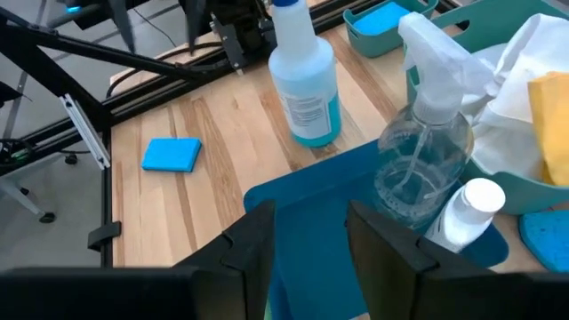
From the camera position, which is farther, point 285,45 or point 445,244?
point 285,45

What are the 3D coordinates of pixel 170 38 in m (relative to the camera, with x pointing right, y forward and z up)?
(-0.925, 2.323, 0.993)

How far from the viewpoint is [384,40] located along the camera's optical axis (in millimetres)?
520

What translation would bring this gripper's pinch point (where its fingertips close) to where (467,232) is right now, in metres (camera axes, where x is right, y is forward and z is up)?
(0.133, 0.115, -0.037)

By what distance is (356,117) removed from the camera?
493 mm

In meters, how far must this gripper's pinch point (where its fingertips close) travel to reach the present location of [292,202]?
0.326

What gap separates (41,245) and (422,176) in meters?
2.008

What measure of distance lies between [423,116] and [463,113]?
0.678 ft

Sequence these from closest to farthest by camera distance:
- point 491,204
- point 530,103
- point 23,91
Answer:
point 491,204
point 530,103
point 23,91

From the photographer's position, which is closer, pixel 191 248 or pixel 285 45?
pixel 285 45

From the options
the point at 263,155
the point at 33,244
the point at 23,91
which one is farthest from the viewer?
the point at 23,91

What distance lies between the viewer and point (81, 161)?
1.843 meters

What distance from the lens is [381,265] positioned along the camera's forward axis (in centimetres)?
7.4

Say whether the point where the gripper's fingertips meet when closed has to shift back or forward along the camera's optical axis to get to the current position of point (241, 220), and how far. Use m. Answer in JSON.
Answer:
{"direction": "back", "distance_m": 0.026}

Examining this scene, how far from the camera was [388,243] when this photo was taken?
0.231ft

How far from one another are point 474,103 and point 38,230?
83.54 inches

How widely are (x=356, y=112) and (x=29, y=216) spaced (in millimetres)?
2071

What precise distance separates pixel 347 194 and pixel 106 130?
0.529 m

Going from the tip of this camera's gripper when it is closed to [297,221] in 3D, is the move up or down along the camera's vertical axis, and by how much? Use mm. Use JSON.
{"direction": "down", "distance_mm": 69}

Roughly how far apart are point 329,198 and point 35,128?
259.6cm

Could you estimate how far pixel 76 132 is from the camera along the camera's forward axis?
611mm

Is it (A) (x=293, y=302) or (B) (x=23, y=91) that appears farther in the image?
(B) (x=23, y=91)

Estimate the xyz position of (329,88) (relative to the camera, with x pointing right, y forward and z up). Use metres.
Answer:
(0.059, 0.382, 0.096)

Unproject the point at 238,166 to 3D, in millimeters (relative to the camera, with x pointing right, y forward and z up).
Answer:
(-78, 495, -9)

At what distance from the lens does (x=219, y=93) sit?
1.969 ft

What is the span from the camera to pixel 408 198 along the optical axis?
1.000ft

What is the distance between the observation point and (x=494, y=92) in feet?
1.201
